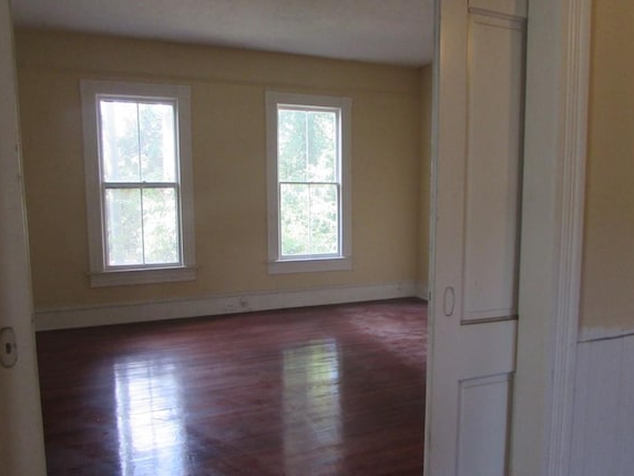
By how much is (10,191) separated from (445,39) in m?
1.35

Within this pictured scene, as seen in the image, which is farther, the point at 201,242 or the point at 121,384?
the point at 201,242

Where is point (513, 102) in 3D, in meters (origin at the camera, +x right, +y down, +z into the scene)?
(0.72, -0.49, 1.68)

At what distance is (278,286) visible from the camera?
561 centimetres

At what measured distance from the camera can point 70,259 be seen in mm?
4813

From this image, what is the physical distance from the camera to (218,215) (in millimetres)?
5284

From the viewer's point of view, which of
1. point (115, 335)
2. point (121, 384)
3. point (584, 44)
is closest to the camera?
point (584, 44)

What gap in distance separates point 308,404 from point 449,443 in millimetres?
1511

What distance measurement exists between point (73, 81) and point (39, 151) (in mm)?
766

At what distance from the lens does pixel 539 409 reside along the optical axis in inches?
65.9

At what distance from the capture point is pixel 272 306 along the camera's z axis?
5585mm

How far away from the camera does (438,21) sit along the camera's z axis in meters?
1.53

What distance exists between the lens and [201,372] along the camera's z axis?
3639 millimetres

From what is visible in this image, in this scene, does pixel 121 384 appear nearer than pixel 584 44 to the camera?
No

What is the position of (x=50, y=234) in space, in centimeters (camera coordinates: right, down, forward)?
(-266, -3, 475)

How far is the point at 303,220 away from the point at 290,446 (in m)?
3.43

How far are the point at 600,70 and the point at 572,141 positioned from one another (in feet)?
0.98

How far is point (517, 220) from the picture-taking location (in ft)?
5.63

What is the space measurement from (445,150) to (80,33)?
4.48 metres

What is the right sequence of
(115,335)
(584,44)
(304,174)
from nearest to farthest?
(584,44) < (115,335) < (304,174)

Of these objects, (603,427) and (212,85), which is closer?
(603,427)

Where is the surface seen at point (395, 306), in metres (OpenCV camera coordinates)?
(0.97, 0.85, 5.73)

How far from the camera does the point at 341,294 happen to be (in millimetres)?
5908
